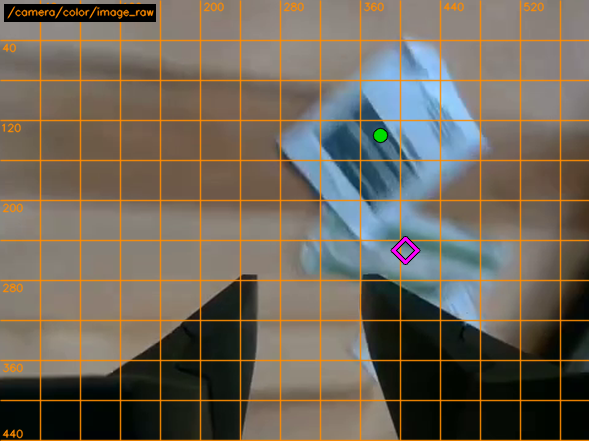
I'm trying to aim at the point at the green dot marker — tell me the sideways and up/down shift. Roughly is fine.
right 2cm / up 4cm
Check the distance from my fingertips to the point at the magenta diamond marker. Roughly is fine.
around 6cm
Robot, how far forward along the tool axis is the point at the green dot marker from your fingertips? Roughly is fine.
around 4cm
